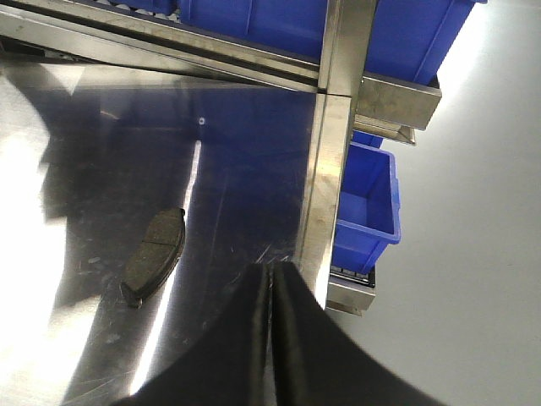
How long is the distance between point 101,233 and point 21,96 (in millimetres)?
323

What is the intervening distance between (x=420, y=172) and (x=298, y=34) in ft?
4.18

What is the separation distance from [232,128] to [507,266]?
1270 mm

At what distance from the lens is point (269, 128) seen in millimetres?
584

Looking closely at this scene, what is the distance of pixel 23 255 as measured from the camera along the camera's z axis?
39.4cm

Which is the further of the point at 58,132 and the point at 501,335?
the point at 501,335

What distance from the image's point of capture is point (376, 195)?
4.368 ft

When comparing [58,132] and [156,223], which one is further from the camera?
[58,132]

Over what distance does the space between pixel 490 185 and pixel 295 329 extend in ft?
6.29

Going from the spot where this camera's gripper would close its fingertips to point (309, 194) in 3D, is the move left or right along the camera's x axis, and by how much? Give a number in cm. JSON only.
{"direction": "right", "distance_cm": 4.5}

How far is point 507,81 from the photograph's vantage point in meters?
2.49

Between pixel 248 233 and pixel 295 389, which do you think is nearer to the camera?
pixel 295 389

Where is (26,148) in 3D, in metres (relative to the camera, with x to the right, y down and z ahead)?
(-0.299, -0.052, 0.518)

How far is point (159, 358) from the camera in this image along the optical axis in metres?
0.33

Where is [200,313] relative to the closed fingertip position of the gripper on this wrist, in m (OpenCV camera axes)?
(-0.060, 0.075, 0.238)

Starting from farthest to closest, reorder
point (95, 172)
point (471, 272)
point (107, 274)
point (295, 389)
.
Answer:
1. point (471, 272)
2. point (95, 172)
3. point (107, 274)
4. point (295, 389)

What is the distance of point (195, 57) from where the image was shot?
2.276ft

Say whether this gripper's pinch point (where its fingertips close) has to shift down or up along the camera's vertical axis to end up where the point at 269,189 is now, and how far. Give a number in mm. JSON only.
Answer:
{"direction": "up", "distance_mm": 30}

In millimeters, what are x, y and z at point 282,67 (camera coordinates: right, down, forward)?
(20, -205, 698)

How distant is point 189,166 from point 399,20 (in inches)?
16.45

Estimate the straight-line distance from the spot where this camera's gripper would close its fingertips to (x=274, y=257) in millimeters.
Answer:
291

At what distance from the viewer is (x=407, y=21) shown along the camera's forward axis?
0.67 m

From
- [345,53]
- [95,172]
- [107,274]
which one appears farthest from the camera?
[345,53]

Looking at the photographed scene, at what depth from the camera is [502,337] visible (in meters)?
1.24

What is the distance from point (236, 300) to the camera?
93 millimetres

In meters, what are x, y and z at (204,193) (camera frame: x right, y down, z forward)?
(-0.075, 0.003, 0.474)

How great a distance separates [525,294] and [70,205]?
4.641 feet
